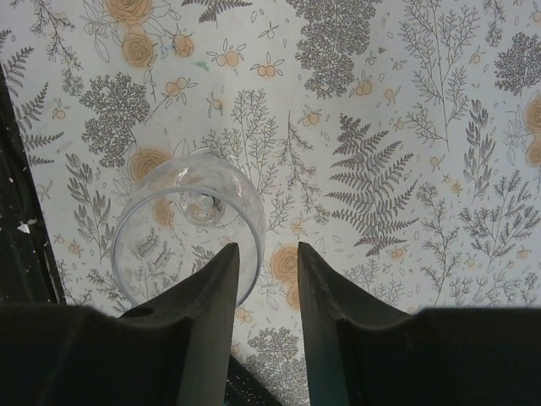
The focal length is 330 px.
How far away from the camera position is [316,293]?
87 mm

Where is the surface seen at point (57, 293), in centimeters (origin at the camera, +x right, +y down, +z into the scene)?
(-21.7, 8.9, 33.5)

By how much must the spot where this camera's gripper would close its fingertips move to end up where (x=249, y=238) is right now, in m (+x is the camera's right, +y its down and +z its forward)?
(-0.020, 0.014, 0.197)

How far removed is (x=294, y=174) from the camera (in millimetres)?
336

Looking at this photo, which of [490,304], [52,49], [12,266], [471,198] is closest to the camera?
[52,49]

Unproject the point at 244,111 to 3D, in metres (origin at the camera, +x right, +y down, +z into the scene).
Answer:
(-0.025, -0.090, 0.315)

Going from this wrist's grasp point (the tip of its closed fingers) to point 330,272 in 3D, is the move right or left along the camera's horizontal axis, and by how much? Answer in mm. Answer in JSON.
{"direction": "right", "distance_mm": 20}

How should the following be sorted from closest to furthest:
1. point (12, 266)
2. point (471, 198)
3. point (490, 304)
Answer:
point (12, 266) → point (471, 198) → point (490, 304)

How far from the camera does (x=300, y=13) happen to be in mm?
300

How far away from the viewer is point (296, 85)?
0.32 metres

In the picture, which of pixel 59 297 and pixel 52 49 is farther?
pixel 59 297

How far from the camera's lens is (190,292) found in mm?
88

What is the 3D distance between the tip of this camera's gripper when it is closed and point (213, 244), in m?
0.20

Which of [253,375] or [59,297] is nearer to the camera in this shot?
[59,297]

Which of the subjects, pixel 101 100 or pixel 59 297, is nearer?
pixel 101 100

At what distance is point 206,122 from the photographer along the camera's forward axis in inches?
12.32

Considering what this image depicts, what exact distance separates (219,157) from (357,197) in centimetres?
14.8

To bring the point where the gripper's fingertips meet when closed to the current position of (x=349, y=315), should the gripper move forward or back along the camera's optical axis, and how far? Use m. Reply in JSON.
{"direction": "back", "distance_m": 0.079}

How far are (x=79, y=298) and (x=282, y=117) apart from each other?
27.7 centimetres

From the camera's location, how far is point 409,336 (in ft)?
0.12

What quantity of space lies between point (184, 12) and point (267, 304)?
11.71 inches

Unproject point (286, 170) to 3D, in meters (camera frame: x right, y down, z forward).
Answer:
(0.016, -0.036, 0.334)

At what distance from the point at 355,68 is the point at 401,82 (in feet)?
0.17

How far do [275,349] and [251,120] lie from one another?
25.7 cm

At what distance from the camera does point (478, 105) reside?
0.34m

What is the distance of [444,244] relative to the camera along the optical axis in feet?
1.24

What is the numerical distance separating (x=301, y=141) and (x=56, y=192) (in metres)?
0.24
